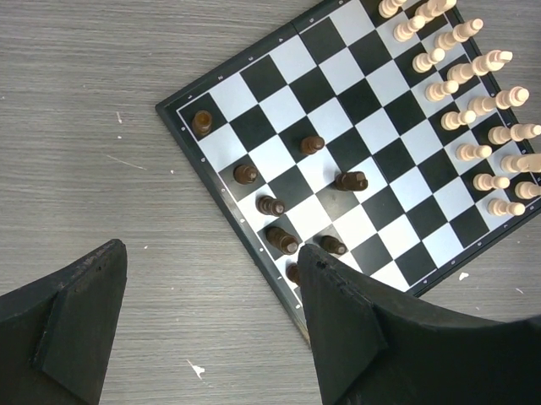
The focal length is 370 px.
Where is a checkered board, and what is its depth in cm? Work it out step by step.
Pixel: (325, 82)
Opposite edges: (285, 26), (443, 277)
Apparent size = √((443 - 285)² + (277 - 26)²) = 297 px
Actual size ≈ 27.6 cm
Distance from the camera = focal length · actual size / apparent size = 370 · 27.6 / 297 = 34.4 cm
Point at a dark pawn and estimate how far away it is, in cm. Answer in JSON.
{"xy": [350, 181], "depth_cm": 30.3}
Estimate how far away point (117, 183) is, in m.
0.328
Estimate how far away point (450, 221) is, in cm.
34.2
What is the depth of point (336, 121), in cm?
32.7
